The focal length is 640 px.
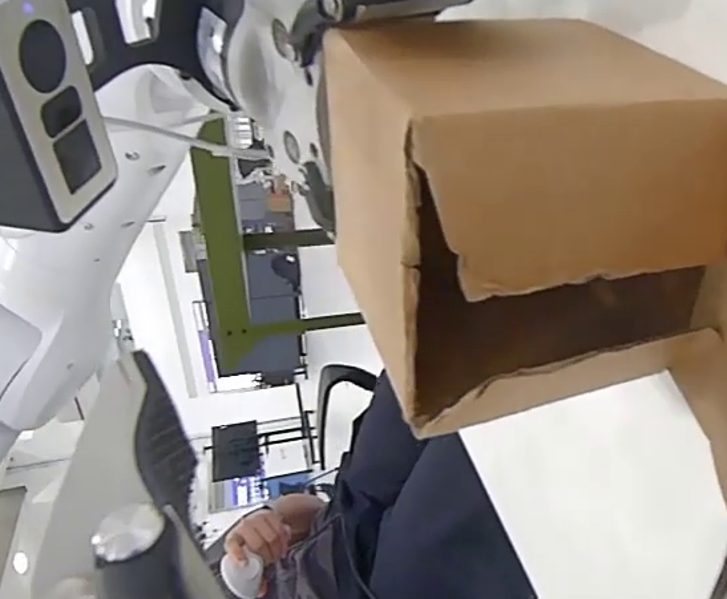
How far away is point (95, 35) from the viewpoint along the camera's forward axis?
0.736 feet

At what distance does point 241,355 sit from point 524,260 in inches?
41.22

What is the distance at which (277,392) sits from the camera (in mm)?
5612

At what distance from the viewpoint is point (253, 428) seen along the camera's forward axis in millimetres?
5453

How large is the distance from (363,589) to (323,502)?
189 millimetres

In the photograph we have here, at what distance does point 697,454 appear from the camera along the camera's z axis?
16.4 centimetres

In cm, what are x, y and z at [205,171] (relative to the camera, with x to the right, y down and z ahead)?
(-22.9, -18.9, 98.0)

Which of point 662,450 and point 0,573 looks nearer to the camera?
point 662,450

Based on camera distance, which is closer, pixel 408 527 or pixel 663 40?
pixel 663 40

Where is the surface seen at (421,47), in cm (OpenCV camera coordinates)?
(1.3, -6.2, 15.4)

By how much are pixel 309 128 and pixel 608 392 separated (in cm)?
13.6

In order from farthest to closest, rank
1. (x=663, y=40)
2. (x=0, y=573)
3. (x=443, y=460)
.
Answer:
(x=0, y=573), (x=443, y=460), (x=663, y=40)

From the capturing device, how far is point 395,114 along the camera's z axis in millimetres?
125

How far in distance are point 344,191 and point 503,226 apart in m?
0.064

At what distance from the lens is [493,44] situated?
0.156m

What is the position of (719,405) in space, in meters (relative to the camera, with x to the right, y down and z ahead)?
(0.087, 0.026, 0.143)

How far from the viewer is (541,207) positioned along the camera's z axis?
12.5 centimetres

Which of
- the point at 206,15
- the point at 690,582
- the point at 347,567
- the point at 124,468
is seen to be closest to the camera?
the point at 124,468

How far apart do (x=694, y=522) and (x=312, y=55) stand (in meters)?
0.179

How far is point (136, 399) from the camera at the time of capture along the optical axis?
112 millimetres

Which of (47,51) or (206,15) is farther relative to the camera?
(206,15)

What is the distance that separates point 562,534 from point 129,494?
0.764 feet

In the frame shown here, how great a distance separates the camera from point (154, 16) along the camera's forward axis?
0.782ft
